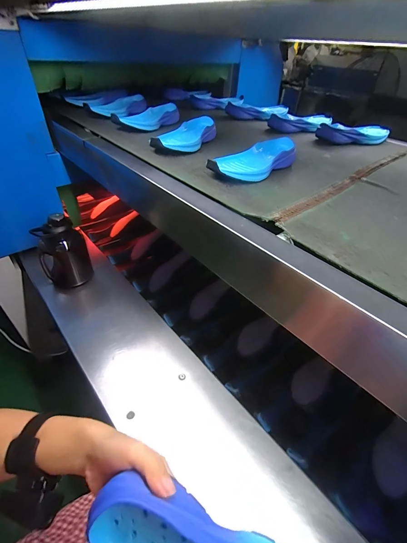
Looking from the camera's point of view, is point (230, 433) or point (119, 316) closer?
point (230, 433)

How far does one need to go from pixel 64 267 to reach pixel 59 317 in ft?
0.50

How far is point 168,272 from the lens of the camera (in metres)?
0.94

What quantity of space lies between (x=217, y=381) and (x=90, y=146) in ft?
2.11

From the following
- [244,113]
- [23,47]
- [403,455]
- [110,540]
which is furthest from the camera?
[244,113]

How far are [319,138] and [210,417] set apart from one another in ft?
2.61

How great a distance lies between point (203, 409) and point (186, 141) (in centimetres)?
61.2

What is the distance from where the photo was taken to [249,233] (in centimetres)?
35.5

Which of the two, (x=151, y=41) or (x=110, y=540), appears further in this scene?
(x=151, y=41)

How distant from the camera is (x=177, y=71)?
94.5cm

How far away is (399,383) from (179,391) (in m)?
0.49

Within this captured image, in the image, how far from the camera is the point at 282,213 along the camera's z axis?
41.1 centimetres

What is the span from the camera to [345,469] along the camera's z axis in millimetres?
558

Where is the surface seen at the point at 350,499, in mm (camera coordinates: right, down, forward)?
(297, 460, 529)

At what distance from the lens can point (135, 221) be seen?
1.17 m

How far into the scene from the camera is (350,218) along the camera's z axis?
0.41m

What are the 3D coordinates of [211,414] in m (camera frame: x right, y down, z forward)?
(0.018, 0.315, 0.577)

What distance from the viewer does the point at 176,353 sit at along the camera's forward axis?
0.69m

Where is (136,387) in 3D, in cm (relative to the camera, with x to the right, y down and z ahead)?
(-16.0, 27.6, 62.4)

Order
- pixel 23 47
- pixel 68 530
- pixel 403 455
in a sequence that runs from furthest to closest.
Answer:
pixel 23 47
pixel 403 455
pixel 68 530

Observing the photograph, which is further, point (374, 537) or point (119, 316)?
point (119, 316)

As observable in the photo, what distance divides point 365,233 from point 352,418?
455 mm

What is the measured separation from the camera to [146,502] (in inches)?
8.95
